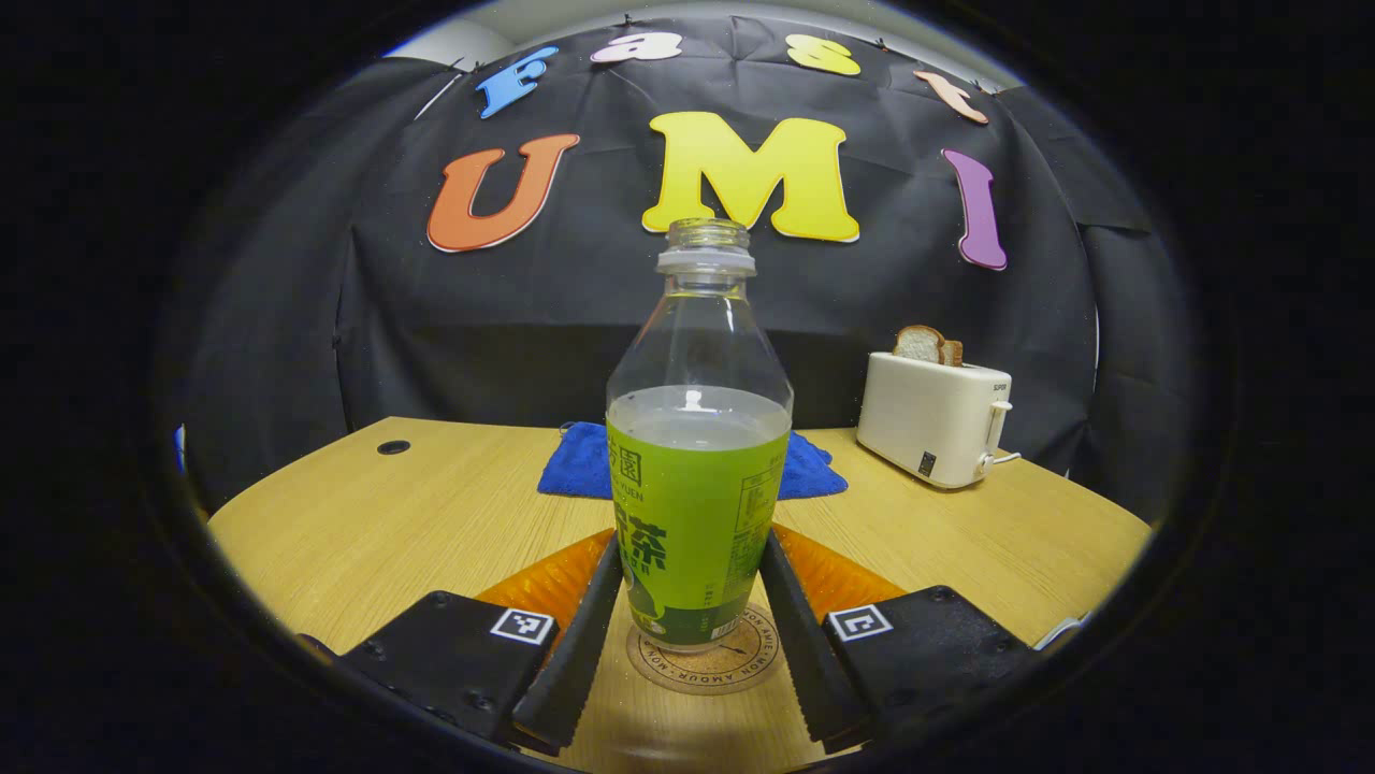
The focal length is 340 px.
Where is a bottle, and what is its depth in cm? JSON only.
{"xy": [699, 390], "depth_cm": 9.1}
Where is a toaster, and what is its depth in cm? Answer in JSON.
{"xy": [932, 410], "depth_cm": 30.6}
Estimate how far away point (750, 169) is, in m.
0.408
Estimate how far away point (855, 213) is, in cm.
41.4
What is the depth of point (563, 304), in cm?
44.6
